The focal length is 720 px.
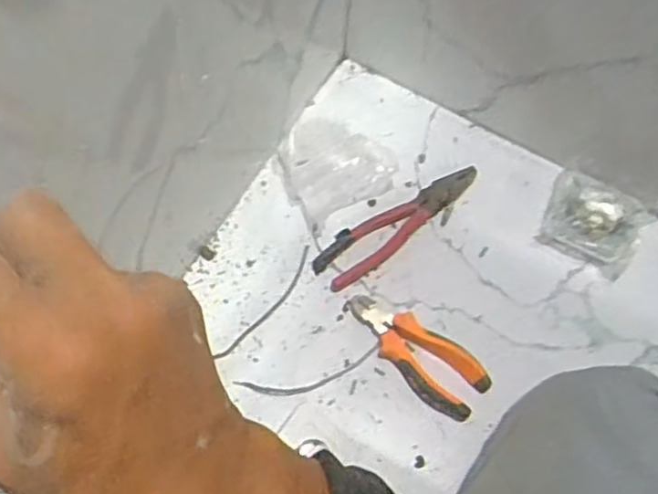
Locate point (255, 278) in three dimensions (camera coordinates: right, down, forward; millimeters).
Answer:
(-77, 35, 747)

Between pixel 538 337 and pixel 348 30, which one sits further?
pixel 348 30

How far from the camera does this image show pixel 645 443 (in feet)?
1.794

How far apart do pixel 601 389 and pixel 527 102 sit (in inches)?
12.60

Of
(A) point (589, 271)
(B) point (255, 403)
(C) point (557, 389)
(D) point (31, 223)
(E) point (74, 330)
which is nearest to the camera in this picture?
(E) point (74, 330)

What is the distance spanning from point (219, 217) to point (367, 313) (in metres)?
0.189

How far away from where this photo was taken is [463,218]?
780 millimetres

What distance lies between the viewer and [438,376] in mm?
696

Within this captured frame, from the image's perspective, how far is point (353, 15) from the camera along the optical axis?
80.8cm

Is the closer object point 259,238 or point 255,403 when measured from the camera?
point 255,403

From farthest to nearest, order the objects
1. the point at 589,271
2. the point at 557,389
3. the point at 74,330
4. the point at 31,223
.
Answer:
the point at 589,271
the point at 557,389
the point at 31,223
the point at 74,330

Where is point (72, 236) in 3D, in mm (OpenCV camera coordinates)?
(-77, -2, 215)

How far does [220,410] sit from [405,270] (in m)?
0.536

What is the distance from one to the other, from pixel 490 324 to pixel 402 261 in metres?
0.111

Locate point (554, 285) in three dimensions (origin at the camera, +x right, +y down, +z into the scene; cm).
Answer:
(23.0, 4.3, 75.9)

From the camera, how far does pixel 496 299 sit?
749 mm

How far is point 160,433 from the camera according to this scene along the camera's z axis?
0.682 feet

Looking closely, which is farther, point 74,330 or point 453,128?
point 453,128

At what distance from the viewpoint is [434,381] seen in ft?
2.269

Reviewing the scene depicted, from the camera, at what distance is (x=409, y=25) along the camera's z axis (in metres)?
0.786

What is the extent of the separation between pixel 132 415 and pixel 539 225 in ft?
2.126

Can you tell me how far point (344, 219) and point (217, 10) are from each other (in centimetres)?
27.4

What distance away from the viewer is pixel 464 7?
73.4 centimetres
